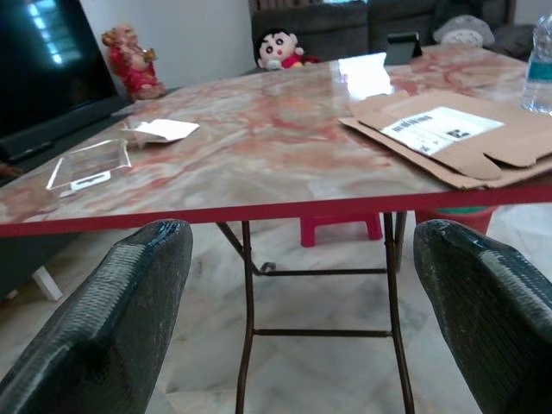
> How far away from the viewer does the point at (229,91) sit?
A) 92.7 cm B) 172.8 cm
A
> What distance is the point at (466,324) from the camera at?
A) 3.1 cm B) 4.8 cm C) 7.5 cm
C
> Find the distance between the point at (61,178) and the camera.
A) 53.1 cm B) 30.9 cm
A
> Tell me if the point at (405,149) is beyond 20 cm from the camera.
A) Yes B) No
A
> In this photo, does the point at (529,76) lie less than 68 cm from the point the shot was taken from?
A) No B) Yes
B
